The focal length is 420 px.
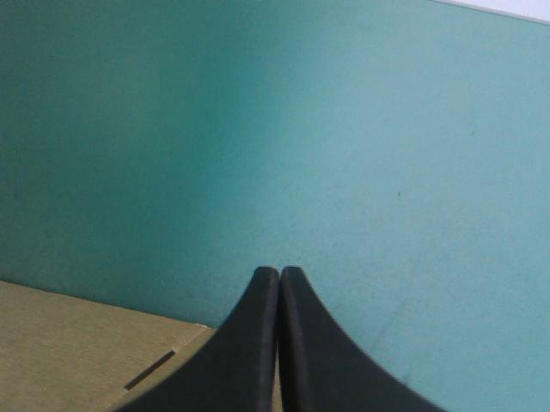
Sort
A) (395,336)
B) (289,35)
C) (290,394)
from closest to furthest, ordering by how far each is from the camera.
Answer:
(290,394) < (395,336) < (289,35)

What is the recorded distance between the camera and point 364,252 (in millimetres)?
344

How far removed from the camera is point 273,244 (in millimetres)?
352

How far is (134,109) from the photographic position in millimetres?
394

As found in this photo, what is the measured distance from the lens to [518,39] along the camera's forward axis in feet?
1.322

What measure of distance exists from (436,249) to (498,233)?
0.168ft

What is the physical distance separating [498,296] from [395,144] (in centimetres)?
14.5

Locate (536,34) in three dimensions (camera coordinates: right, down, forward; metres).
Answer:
(0.248, -0.143, 0.404)

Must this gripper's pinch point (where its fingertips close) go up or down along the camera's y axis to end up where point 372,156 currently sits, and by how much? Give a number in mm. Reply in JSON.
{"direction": "up", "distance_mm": 58}

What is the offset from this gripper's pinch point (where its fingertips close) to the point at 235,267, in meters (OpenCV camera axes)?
(-0.033, 0.035, 0.225)

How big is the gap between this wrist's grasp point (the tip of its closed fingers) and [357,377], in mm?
54

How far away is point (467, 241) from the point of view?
0.341 m

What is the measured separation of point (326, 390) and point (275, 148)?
0.324m

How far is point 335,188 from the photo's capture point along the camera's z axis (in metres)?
0.365

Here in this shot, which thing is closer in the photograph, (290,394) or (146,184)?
(290,394)

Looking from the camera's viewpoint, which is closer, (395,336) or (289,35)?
(395,336)

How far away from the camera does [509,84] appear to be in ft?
1.271

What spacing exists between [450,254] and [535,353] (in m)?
0.088

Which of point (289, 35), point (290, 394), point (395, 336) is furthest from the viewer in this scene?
point (289, 35)

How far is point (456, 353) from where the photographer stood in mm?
315

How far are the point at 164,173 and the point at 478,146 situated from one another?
274 mm

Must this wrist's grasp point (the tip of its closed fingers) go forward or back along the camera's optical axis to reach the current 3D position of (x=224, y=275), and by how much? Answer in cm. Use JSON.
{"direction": "forward", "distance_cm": 22.4}

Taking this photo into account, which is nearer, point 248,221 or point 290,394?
point 290,394

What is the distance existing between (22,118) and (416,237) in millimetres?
367

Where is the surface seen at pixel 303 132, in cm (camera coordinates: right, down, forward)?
(2.7, -4.8, 38.5)

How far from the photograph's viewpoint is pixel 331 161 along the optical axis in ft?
1.226

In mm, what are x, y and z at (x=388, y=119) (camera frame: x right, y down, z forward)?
(103, -60, 384)
